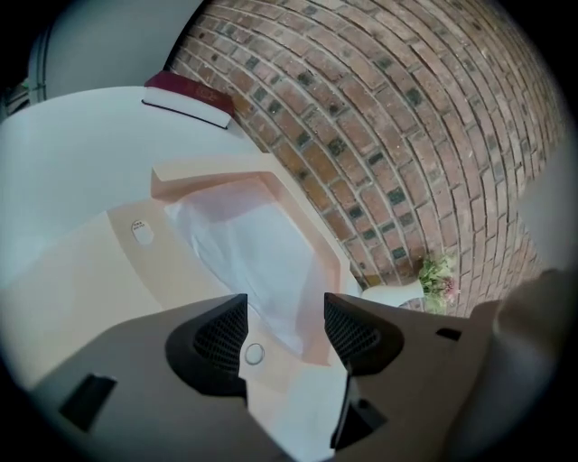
Depth to the spot at pixel (x=181, y=256), please. Measure in centimeters.

13.9 centimeters.

How far is the spot at pixel (x=252, y=284) from where the picture was taken? Measure in centimeters.

19.0 centimeters, roughly.

Could you tell me how far apart the spot at pixel (x=303, y=297) and the spot at pixel (x=219, y=309) really are? Measure in centimeters.

Around 21.6 centimeters, point to point.

What is the distance between the camera and the spot at pixel (x=340, y=154)? Measure in centimeters.

32.5 centimeters, roughly.

What distance is the spot at pixel (x=186, y=132) from the camera at? Measure in centimeters.

Estimated at 21.5 centimeters.

